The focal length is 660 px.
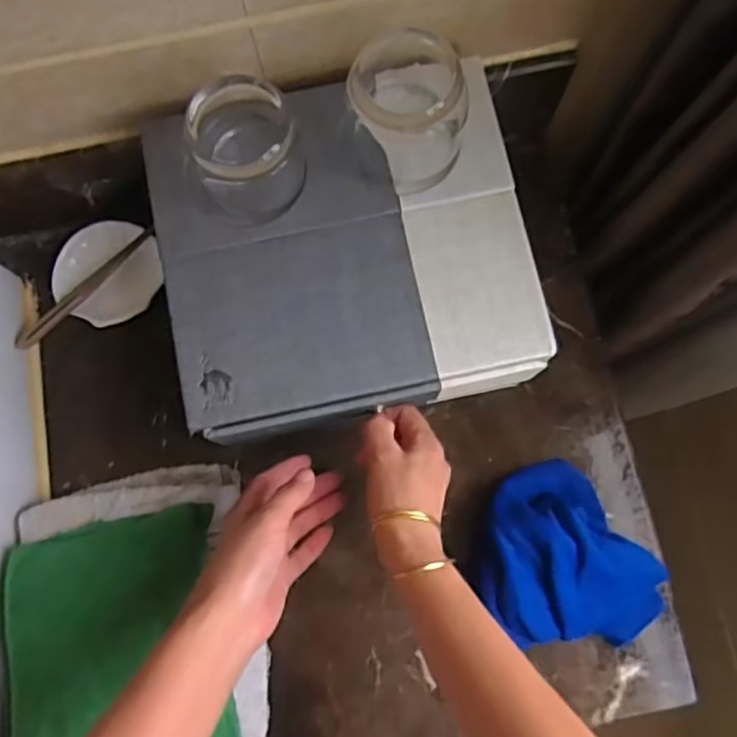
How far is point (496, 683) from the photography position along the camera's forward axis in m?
0.330

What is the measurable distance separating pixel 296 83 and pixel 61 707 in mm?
469

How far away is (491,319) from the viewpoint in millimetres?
448

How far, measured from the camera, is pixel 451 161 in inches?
18.26

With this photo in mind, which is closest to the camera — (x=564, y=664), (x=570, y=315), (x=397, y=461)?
(x=397, y=461)

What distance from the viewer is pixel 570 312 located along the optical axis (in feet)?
1.933

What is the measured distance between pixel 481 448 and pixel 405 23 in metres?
0.334

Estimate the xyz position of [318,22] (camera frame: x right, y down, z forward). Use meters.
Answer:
(-0.033, -0.231, 0.439)

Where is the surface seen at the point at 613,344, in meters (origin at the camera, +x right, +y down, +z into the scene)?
(0.271, -0.026, 0.727)

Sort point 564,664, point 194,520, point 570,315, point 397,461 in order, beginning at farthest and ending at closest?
point 570,315, point 564,664, point 194,520, point 397,461

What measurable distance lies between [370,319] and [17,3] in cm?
27.8

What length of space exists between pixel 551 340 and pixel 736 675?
775 millimetres

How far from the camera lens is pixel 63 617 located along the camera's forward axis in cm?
45.5

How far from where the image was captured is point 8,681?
1.504 ft

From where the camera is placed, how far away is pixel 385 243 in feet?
1.503

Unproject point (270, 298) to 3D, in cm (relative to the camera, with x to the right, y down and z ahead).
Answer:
(-6.7, -4.8, 45.3)

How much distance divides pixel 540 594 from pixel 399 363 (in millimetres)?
215

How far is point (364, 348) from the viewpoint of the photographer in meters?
0.446

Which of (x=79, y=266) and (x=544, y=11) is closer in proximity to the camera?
(x=544, y=11)

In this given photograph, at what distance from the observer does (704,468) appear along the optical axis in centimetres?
92.0

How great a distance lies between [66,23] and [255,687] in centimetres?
46.0

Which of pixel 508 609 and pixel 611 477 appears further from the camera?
pixel 611 477

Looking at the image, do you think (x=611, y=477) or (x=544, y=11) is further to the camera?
(x=611, y=477)
